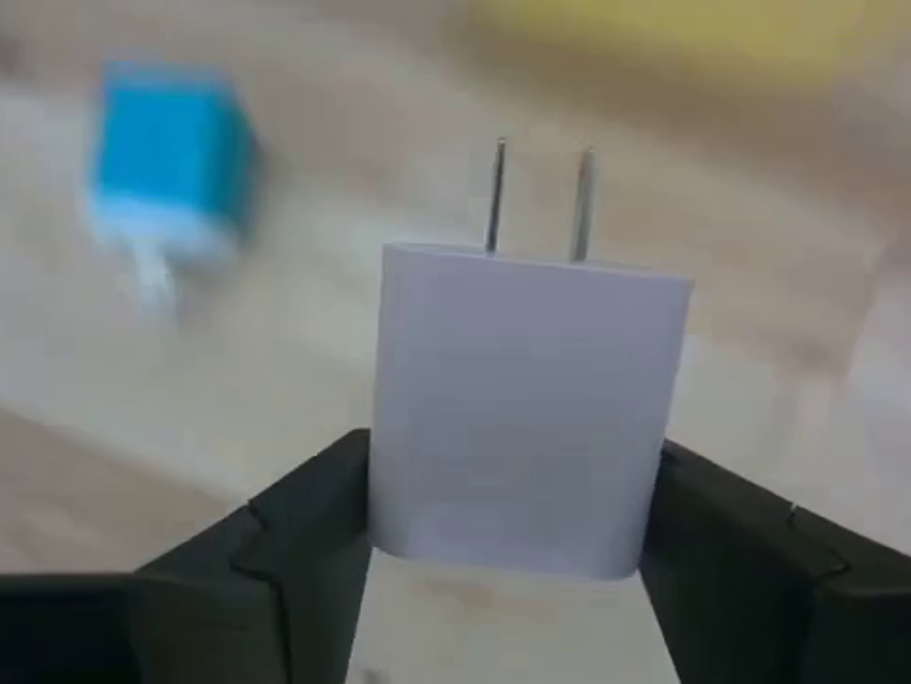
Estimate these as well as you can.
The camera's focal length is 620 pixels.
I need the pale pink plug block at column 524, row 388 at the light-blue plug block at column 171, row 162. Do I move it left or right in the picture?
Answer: Left
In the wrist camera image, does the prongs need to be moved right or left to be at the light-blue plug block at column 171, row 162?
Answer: Left
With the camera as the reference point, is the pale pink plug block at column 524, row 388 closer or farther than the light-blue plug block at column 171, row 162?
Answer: Closer
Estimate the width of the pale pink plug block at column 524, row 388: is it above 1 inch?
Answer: Yes
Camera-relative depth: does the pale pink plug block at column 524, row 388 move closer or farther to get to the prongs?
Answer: Farther
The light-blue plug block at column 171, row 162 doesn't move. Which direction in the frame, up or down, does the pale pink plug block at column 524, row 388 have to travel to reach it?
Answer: Up
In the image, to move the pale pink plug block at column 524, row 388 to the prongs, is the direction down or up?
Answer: Up
